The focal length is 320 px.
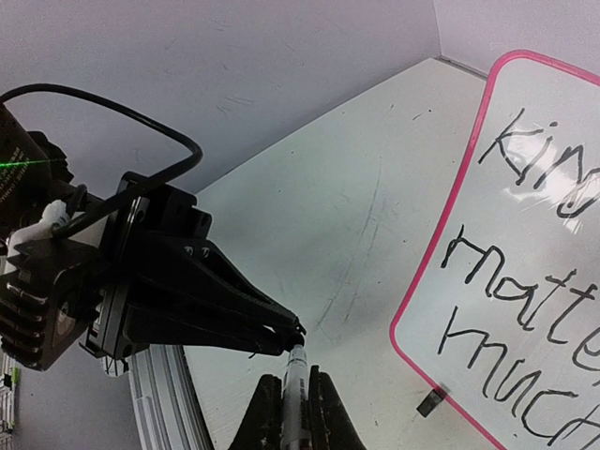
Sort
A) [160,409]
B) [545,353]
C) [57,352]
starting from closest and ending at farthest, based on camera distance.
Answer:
[57,352]
[545,353]
[160,409]

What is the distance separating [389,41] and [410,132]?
26.0 centimetres

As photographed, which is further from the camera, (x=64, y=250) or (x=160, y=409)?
(x=160, y=409)

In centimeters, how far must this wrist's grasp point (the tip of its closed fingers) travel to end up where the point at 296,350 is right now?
4.2

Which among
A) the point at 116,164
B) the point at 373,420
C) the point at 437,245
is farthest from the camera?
the point at 116,164

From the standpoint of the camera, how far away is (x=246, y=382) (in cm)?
35.6

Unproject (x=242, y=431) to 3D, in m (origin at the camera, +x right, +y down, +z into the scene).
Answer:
(-0.011, 0.046, 0.062)

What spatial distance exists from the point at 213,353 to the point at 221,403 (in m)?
0.070

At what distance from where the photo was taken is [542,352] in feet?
0.554

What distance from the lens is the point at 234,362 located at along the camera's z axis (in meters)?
0.379

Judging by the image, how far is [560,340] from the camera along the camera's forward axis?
0.157 m

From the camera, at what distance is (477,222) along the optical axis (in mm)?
207

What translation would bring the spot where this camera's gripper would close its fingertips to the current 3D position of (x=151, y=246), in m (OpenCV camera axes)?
(-0.069, -0.042, 0.049)

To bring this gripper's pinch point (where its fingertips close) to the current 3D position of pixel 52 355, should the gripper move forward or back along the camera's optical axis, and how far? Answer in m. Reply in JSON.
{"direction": "back", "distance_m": 0.017}

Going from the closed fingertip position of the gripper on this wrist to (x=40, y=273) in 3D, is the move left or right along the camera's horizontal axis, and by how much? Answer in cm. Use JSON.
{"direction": "left", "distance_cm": 7.2}

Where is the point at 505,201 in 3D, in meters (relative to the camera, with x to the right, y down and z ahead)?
(0.145, -0.017, 0.186)

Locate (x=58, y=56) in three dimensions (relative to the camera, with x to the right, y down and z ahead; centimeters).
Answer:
(-37.3, -27.0, 37.3)

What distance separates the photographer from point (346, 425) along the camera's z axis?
0.211 ft

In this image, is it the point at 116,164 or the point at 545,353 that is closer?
the point at 545,353

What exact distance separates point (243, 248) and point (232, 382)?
204mm

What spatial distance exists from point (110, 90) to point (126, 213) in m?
0.435

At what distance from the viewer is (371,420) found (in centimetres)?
28.1

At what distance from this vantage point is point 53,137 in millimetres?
447

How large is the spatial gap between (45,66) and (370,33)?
2.016 feet

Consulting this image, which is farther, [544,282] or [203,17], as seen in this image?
[203,17]

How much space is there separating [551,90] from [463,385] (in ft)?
0.778

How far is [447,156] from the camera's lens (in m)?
0.448
